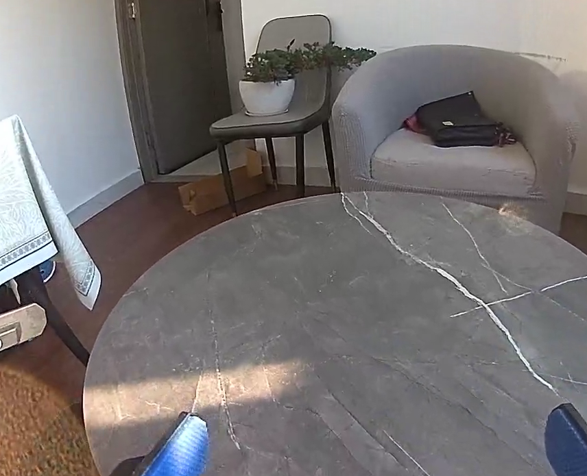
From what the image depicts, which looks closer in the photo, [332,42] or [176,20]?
[332,42]

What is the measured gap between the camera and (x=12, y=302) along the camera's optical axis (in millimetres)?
1149

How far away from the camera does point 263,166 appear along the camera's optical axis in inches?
79.44

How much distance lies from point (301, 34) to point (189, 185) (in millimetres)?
867

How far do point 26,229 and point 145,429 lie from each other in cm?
61.3

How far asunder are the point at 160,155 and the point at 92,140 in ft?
1.612

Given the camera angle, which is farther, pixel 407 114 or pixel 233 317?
pixel 407 114

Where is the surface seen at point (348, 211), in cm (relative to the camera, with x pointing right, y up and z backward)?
(6.4, 3.1, -49.9)

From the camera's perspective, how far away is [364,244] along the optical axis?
0.427 m

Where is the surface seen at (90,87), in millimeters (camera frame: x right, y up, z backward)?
(-1164, 856, -2061)

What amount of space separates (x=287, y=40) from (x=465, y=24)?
722 mm

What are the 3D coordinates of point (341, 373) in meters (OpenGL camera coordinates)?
(0.031, -0.092, -0.273)

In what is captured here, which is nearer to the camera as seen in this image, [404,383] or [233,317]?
[404,383]

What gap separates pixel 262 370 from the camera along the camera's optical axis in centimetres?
28.8

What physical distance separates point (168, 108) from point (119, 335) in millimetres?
2458

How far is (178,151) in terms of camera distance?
8.798 ft

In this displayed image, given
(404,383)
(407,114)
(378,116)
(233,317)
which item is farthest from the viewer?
(407,114)

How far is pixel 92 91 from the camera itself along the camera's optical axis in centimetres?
207.9

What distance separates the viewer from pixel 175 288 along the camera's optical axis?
15.78 inches

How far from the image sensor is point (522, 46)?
132.5 cm

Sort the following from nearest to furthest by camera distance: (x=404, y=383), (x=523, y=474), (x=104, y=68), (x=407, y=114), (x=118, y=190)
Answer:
(x=523, y=474), (x=404, y=383), (x=407, y=114), (x=104, y=68), (x=118, y=190)

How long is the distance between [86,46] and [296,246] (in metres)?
2.211

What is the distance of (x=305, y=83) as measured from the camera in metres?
1.637
